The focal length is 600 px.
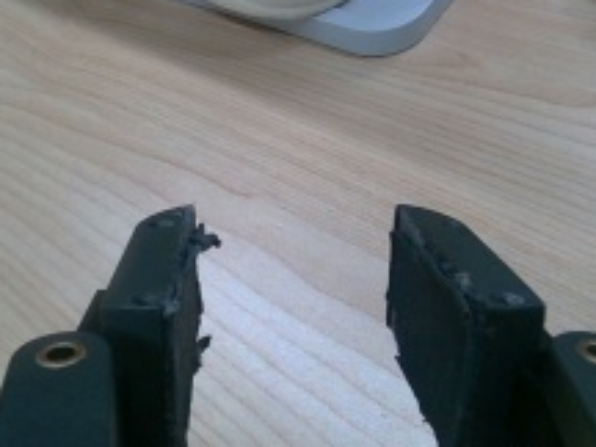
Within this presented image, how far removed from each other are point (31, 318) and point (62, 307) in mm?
11

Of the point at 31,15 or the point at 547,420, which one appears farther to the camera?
the point at 31,15

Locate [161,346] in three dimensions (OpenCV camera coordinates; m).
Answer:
(-0.017, 0.015, 0.072)

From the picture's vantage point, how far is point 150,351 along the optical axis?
0.237 ft

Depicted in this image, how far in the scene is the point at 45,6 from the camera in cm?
30.2

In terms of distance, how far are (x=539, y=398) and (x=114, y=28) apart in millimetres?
265

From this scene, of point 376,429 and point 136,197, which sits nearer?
point 376,429

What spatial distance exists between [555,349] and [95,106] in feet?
0.738

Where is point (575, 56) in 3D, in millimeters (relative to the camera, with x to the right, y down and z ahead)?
(102, -62, 232)

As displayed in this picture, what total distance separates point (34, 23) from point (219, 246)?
0.587ft

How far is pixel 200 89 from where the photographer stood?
25.0cm

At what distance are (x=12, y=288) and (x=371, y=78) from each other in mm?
156

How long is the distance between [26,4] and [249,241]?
0.668ft

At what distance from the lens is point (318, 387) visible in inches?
6.80

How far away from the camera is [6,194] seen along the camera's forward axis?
0.231 m

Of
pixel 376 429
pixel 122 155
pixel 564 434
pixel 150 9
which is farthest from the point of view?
pixel 150 9

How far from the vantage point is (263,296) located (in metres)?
0.191

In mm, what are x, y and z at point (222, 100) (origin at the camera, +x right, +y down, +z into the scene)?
(-31, -50, 244)

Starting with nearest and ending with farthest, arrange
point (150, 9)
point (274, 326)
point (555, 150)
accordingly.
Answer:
point (274, 326) → point (555, 150) → point (150, 9)

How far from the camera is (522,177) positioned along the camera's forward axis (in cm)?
20.4

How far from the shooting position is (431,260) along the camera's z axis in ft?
0.284

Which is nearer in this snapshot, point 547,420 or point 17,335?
point 547,420

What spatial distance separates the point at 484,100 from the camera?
0.225m
